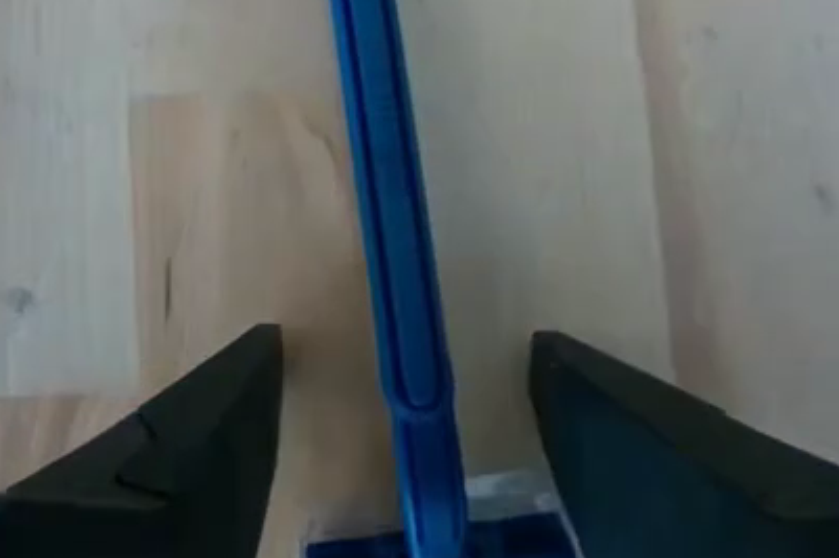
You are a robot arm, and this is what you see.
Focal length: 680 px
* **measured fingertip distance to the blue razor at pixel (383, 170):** 1.2 in.
